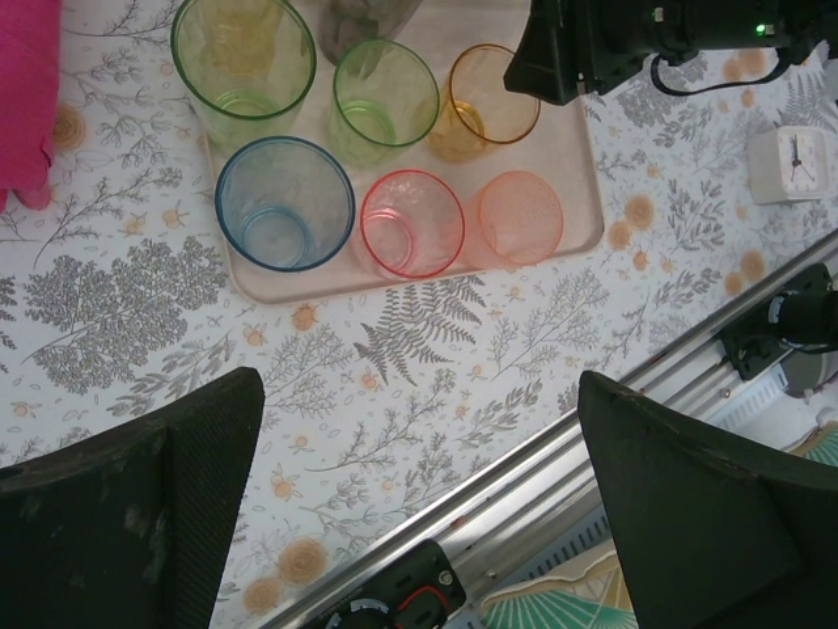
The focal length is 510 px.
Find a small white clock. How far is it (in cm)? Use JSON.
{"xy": [792, 164], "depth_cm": 61.5}
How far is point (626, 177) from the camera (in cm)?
57.0
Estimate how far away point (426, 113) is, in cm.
41.2
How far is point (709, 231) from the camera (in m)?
0.607
